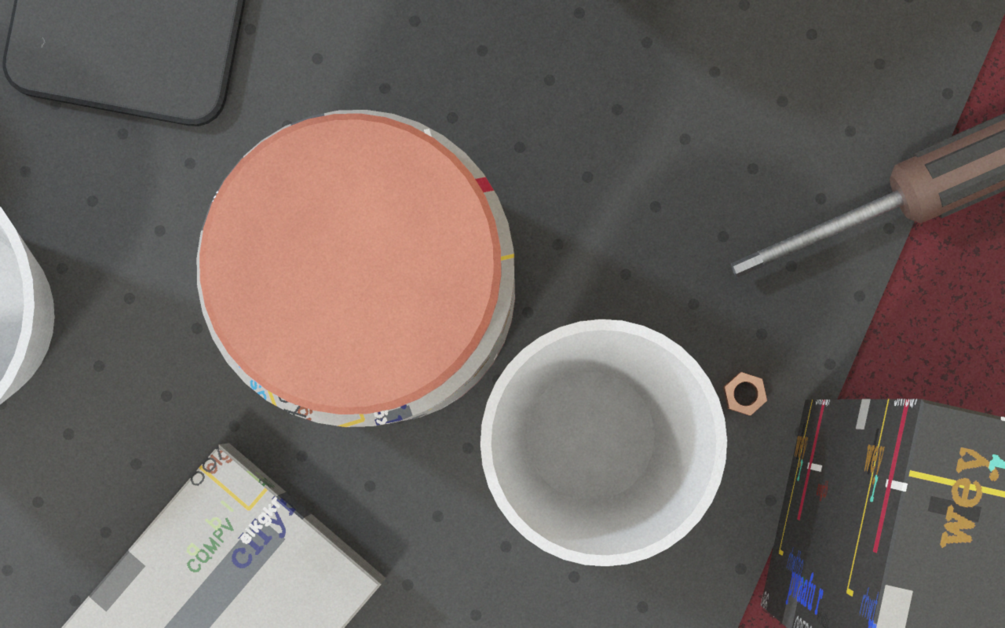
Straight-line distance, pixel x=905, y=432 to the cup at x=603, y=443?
I get 196 mm.
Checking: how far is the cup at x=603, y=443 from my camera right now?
Roughly 684 mm from the viewpoint.
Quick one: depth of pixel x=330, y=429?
Looks like 689 mm.
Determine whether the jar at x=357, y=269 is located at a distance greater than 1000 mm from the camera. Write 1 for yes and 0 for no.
0
